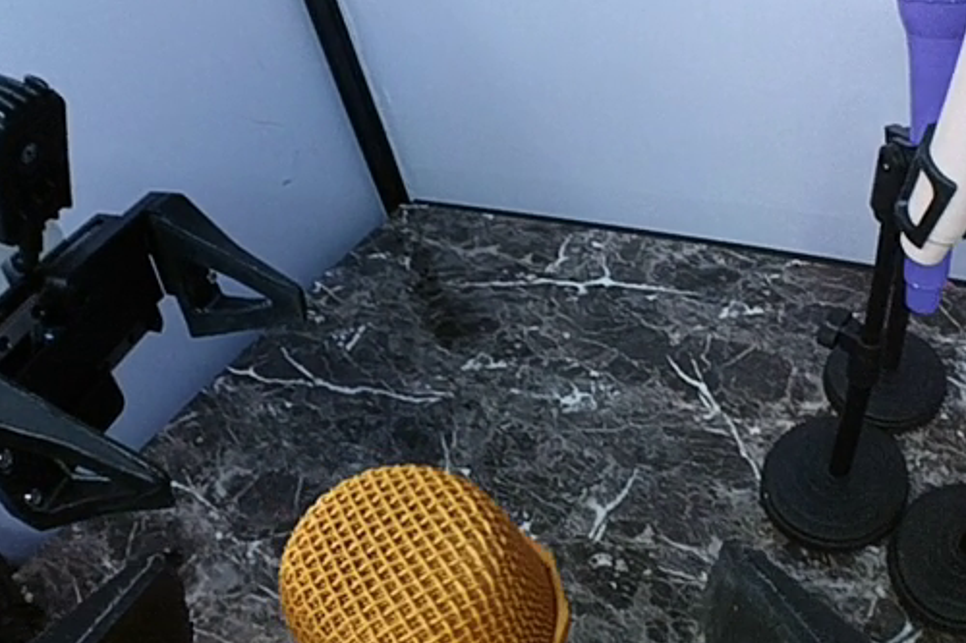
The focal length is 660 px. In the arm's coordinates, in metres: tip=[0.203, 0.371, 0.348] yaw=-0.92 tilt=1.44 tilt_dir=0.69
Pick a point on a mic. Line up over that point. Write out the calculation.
Mic: at (427, 615)
Where the gripper would land: (448, 595)
Offset right in the image ≈ -0.004 m
Offset up in the image ≈ -0.003 m
Image right, in the arm's axes = (cos(yaw), sin(yaw)) = (cos(-0.92), sin(-0.92)) = (0.606, -0.796)
Image up, in the arm's axes = (-sin(yaw), cos(yaw)) = (0.796, 0.606)
Move = offset right · image right + offset up · image up = -0.004 · (0.606, -0.796) + (-0.003) · (0.796, 0.606) = (-0.005, 0.001) m
New position = tip + move = (0.203, 0.371) + (-0.005, 0.001) = (0.198, 0.372) m
Distance to move = √((-0.005)² + 0.001²) = 0.005 m
Already lined up (within 0.02 m)? 0.005 < 0.02, so yes
